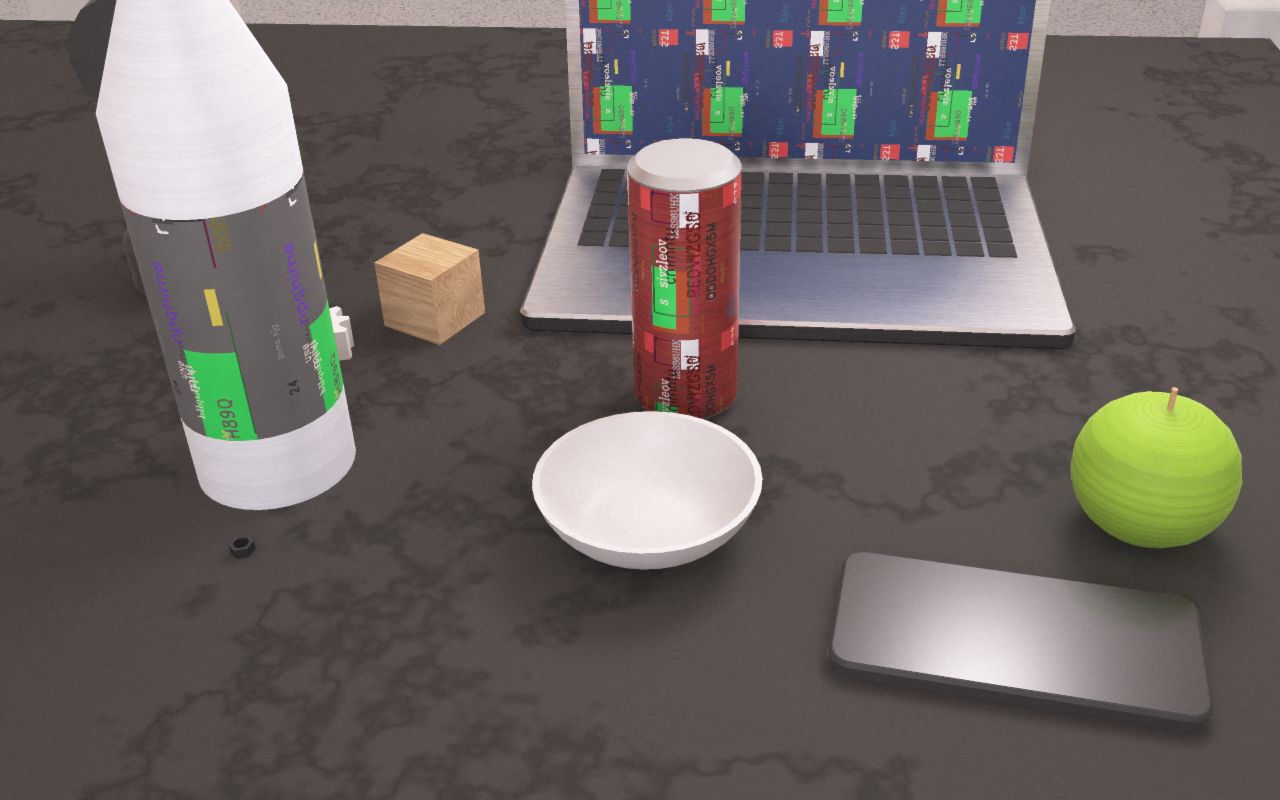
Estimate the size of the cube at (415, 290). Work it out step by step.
Real size ≈ 5.7 cm
Edge pixels: (380, 297), (481, 280)
Apparent size = sqrt((481 - 380)^2 + (297 - 280)^2) = 102 px
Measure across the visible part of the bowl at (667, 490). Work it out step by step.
Real size ≈ 9.9 cm
Edge pixels: (533, 490), (760, 490)
Apparent size = 760 - 533 = 227 px
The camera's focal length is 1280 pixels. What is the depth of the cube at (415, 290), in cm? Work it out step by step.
Distance = focal length * real size / apparent size = 1280 * 5.7 / 102 = 71.5 cm
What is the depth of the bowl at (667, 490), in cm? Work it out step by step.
Distance = focal length * real size / apparent size = 1280 * 9.9 / 227 = 55.8 cm
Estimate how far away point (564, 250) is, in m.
0.779
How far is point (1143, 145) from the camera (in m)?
0.915
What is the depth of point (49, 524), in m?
0.594
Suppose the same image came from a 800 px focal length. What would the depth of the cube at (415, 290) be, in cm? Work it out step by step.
Distance = focal length * real size / apparent size = 800 * 5.7 / 102 = 44.7 cm
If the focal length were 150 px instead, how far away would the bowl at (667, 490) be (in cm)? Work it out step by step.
Distance = focal length * real size / apparent size = 150 * 9.9 / 227 = 6.5 cm
